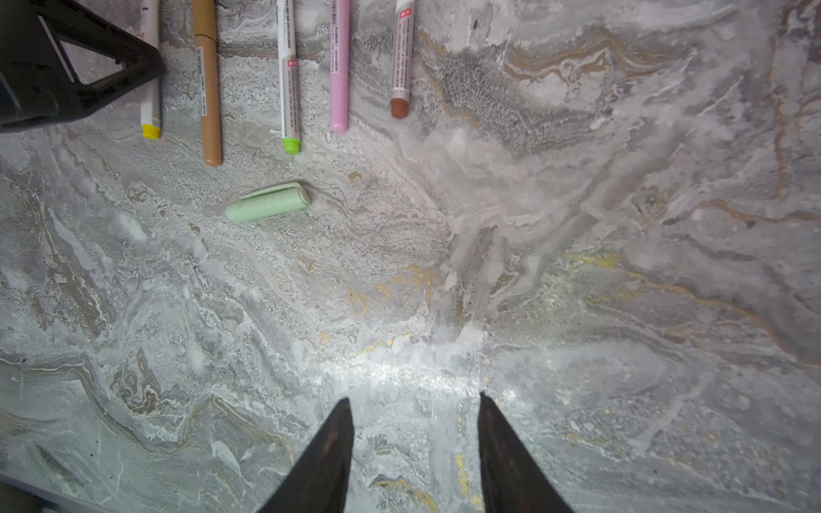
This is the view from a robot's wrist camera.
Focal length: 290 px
### Which way does the pale green pen cap at (x=283, y=198) travel if it's shoved outward, away from the photo's middle, right or left?
a: left
b: right
a: left

### Scanning sideways across the image, starting from which edge, right or left, would the pale green pen cap at (x=283, y=198) turn up sooner?
a: left
b: right
a: left

